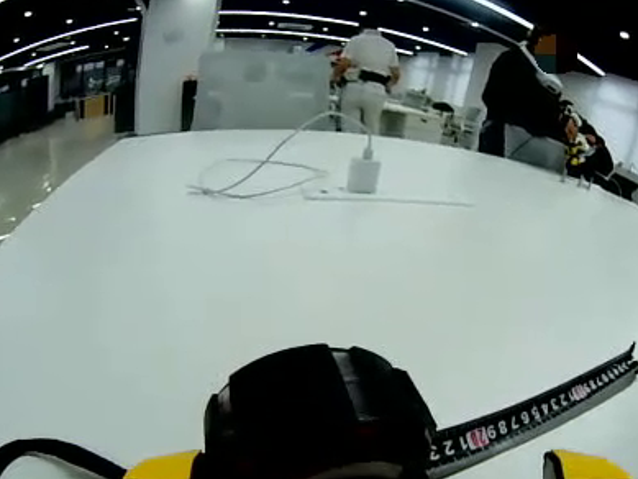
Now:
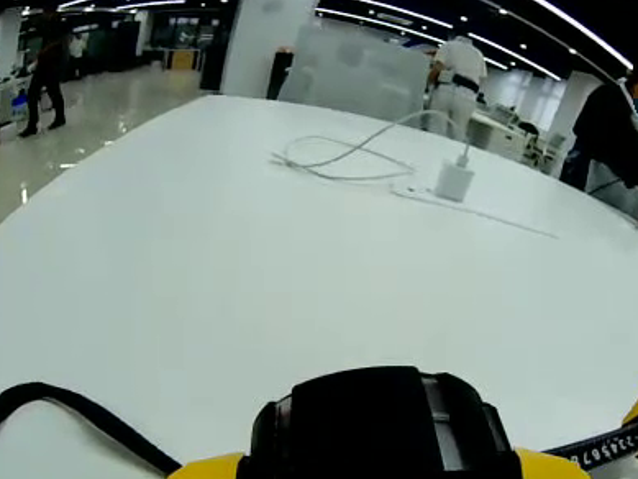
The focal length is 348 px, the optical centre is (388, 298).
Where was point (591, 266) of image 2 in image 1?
[514, 226]
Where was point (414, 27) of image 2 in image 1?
[315, 30]
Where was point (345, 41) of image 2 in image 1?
[248, 58]
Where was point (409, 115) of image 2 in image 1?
[311, 120]
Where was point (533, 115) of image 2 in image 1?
[446, 94]
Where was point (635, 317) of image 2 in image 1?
[567, 265]
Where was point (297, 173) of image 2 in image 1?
[213, 199]
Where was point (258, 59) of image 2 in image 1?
[166, 92]
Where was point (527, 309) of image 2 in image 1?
[450, 279]
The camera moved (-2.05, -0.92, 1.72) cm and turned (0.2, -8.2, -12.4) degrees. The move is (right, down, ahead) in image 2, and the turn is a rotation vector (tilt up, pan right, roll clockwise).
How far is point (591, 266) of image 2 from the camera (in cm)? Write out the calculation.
Match in image 1: (514, 226)
Lens distortion: too large to triangulate
Depth by eye ≈ 48.8 cm
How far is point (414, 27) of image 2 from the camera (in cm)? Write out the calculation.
Match in image 1: (315, 30)
Lens distortion: too large to triangulate
Depth by eye ≈ 471.1 cm
